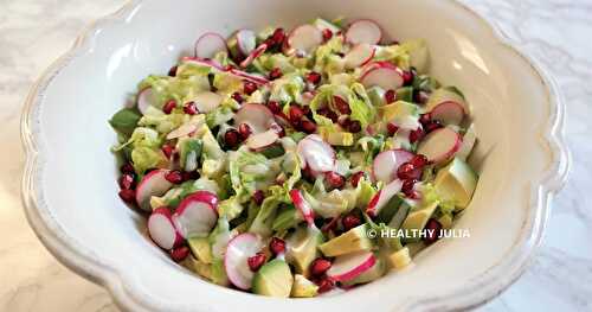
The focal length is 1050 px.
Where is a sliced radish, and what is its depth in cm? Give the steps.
Position in the image: (240, 259)
Edge pixels: (237, 286), (246, 233)
Apparent size = √((246 − 237)² + (286 − 233)²) = 54 px
Real size ≈ 2.9 cm
Distance from the camera = focal length × real size ÷ apparent size = 1050 × 2.9 ÷ 54 = 56.4 cm
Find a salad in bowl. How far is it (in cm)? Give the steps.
Position in the image: (298, 158)
Edge pixels: (121, 169), (473, 144)
Apparent size = √((473 − 121)² + (169 − 144)²) = 353 px
Real size ≈ 21.1 cm
Distance from the camera = focal length × real size ÷ apparent size = 1050 × 21.1 ÷ 353 = 62.8 cm
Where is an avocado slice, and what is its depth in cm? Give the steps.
Position in the image: (348, 242)
Edge pixels: (321, 250), (367, 236)
Apparent size = √((367 − 321)² + (250 − 236)²) = 48 px
Real size ≈ 2.6 cm
Distance from the camera = focal length × real size ÷ apparent size = 1050 × 2.6 ÷ 48 = 56.9 cm
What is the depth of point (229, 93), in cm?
68.9
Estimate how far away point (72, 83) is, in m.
0.628
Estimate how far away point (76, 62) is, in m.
0.635
